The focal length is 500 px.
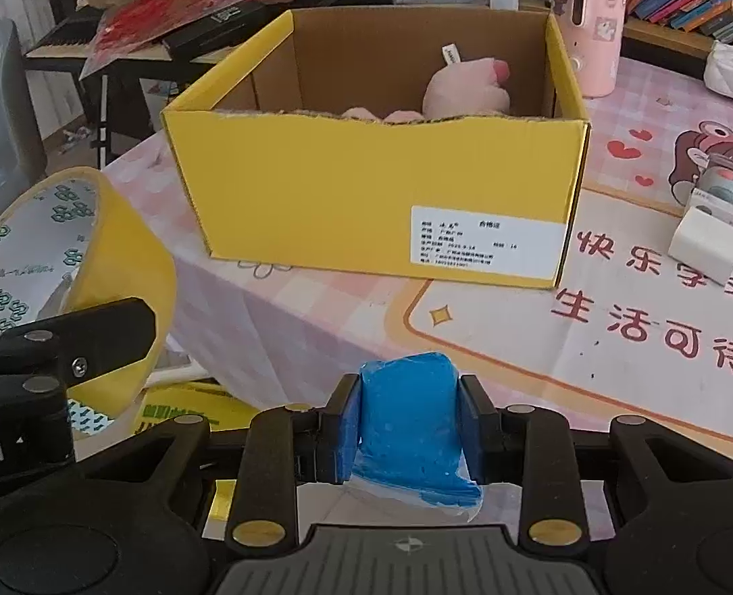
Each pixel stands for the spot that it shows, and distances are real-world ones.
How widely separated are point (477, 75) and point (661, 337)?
240mm

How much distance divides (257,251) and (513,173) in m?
0.18

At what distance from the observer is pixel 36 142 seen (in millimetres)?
1220

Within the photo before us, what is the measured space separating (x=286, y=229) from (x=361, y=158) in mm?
77

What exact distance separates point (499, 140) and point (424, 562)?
220 mm

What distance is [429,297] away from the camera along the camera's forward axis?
309 mm

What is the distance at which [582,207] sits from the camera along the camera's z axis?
35.8cm

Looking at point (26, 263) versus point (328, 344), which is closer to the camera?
point (26, 263)

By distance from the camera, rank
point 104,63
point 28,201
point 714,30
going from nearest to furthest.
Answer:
1. point 28,201
2. point 714,30
3. point 104,63

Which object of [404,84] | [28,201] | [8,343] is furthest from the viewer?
[404,84]

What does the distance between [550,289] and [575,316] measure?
0.03 meters

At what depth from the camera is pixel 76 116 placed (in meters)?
2.35

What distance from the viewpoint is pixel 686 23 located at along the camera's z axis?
560mm

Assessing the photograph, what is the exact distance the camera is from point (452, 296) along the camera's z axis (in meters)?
0.31

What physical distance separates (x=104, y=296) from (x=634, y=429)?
136 millimetres

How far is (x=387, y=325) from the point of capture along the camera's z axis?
0.30 m

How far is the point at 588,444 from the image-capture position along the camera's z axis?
0.09 meters

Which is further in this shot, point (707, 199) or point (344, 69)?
point (344, 69)

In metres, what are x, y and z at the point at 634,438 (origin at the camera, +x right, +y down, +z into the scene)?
(0.047, 0.026, 0.078)

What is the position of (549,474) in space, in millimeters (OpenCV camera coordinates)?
(28, 28, 72)

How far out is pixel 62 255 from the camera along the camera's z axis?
18.3 cm

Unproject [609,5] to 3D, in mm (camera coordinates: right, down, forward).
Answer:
(246, -299, 410)

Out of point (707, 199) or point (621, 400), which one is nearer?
point (621, 400)
